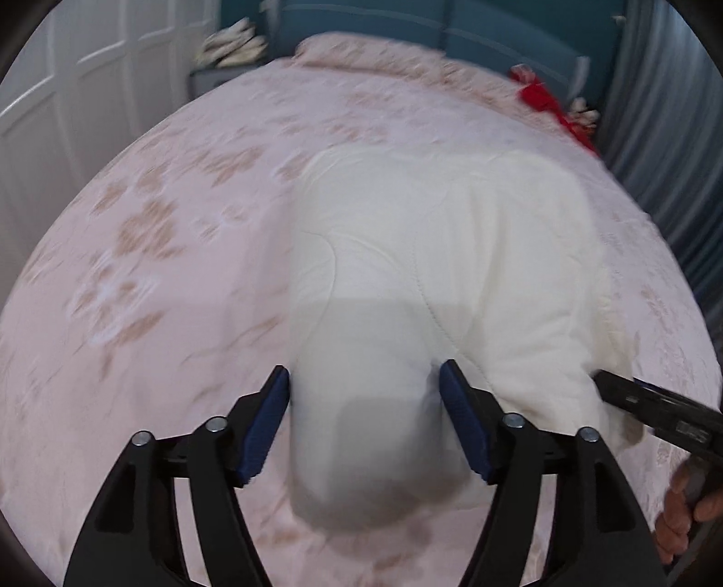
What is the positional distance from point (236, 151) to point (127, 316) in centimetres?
30.0

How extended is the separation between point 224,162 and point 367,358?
1.231 ft

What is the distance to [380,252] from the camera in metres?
0.140

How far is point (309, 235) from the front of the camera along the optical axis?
154mm

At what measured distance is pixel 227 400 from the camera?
0.562 feet

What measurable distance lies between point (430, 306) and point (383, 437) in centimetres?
6.3

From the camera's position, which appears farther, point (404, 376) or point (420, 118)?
point (420, 118)

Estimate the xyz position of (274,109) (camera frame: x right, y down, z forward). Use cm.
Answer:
(-19.2, -40.4, 50.2)

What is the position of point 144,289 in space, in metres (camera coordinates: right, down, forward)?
(-0.204, -0.004, 0.206)

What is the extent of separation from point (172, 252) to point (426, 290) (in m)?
0.249

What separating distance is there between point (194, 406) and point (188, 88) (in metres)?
1.830

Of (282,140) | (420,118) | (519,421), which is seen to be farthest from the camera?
(420,118)

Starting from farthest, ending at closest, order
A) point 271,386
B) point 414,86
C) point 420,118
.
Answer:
point 414,86, point 420,118, point 271,386

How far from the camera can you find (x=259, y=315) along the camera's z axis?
8.52 inches

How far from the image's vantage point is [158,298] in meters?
0.205

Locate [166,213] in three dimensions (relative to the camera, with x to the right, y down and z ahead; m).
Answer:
(-0.233, -0.095, 0.266)

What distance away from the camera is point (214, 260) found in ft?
0.789

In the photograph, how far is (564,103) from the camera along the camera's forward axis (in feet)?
3.796

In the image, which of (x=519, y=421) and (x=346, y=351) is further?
(x=346, y=351)

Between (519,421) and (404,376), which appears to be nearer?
(519,421)

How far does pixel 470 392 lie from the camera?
88mm

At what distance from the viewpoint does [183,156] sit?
34.5cm

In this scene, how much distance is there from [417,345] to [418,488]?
6.6 centimetres
